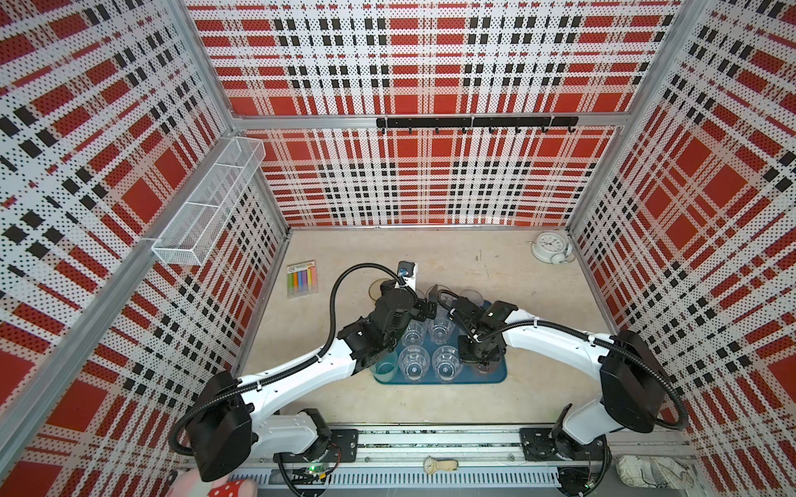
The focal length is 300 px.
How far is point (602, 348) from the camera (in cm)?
46.4
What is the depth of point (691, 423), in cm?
73.8
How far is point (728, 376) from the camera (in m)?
0.65
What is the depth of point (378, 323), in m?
0.57
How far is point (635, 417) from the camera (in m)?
0.44
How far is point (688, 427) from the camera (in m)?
0.75
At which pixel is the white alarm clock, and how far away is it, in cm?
(549, 247), 111.3 cm
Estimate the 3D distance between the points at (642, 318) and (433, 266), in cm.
66.4
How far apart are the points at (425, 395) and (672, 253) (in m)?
0.75
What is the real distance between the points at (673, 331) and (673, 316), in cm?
4.0
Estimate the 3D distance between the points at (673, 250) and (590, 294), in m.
0.30
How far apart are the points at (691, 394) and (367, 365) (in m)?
0.80
